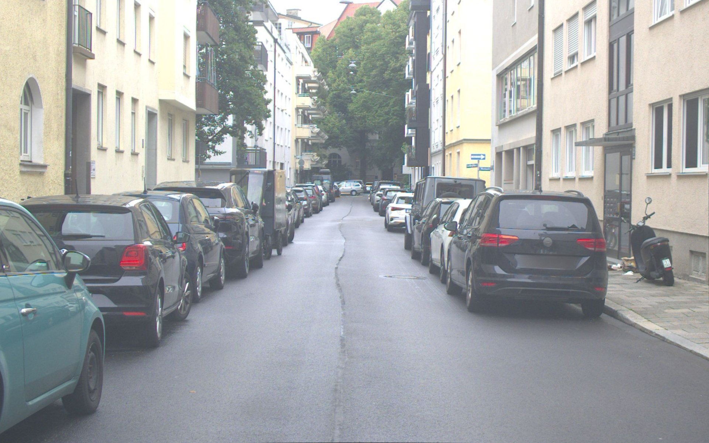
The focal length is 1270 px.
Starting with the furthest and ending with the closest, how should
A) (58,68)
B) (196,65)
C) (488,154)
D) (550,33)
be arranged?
(488,154) → (196,65) → (550,33) → (58,68)

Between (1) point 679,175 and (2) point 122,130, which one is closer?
(1) point 679,175

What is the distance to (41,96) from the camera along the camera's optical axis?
80.4ft

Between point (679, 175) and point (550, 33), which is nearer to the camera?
point (679, 175)

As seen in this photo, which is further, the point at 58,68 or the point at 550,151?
the point at 550,151

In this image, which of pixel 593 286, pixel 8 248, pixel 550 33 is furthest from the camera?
pixel 550 33

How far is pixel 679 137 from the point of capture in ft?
74.3

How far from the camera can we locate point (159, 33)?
3754 cm

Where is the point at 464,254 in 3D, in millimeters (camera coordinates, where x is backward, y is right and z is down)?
(-18673, 1626, 475)

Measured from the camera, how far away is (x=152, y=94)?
36.3 meters

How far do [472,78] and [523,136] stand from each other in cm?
2198

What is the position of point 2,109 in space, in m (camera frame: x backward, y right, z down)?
(-21.12, -5.88, -1.85)

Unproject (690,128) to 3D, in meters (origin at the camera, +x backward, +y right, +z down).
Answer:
(-21.47, 5.69, -1.56)

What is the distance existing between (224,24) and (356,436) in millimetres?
41101

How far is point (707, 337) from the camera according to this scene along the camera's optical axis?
14.0m

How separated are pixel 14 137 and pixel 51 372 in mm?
15302

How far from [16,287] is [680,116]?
17.7 m

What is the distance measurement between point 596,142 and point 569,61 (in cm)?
500

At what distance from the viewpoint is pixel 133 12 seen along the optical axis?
33.6m

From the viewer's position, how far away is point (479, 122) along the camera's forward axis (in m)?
64.5

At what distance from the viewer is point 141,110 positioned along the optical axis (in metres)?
34.7

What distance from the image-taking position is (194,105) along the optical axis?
4339 centimetres

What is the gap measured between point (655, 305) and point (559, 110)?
62.9 feet
